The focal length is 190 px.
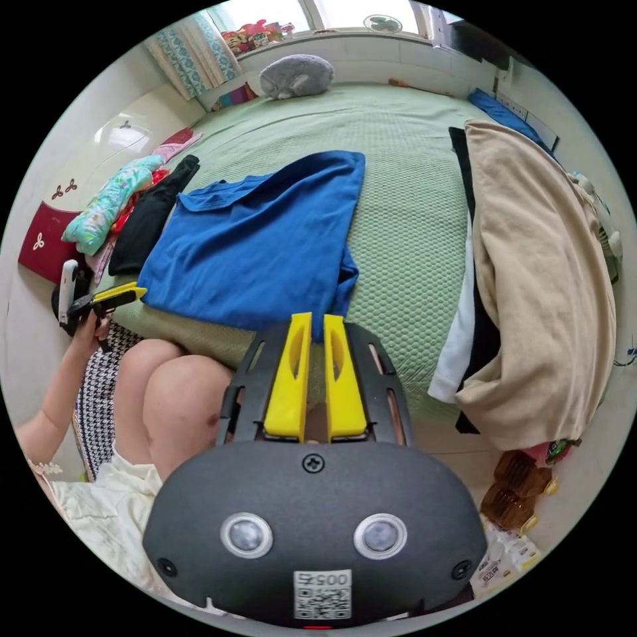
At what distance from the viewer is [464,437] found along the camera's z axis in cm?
51.0

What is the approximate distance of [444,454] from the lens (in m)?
0.512

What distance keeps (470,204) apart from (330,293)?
0.707 ft

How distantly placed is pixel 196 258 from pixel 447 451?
97.0 centimetres

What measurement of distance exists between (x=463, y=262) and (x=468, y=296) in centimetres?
5.7

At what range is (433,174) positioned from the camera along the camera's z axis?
217 millimetres

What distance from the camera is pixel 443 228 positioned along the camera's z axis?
0.199 m

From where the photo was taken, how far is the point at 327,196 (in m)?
0.242

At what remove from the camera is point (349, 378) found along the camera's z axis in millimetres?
78

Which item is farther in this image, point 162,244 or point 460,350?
point 162,244

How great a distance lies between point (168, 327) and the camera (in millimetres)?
281

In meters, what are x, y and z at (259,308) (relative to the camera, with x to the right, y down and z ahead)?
(-0.075, -0.019, 0.222)

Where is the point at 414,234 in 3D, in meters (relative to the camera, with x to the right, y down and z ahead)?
(0.121, -0.115, 0.205)

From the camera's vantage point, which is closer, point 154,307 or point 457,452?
point 154,307

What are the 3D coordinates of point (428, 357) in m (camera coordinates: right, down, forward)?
(0.117, 0.037, 0.180)

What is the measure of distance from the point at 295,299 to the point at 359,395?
6.24 inches

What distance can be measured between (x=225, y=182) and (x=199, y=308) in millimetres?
317

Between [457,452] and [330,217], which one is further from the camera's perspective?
[457,452]

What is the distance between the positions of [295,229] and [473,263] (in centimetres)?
23.2

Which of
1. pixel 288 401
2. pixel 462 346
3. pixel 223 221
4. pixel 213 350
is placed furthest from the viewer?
pixel 223 221

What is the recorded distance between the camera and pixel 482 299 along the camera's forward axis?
0.122 meters

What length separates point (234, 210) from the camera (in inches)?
11.18

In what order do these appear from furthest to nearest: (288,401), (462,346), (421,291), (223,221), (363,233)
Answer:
1. (223,221)
2. (363,233)
3. (421,291)
4. (462,346)
5. (288,401)
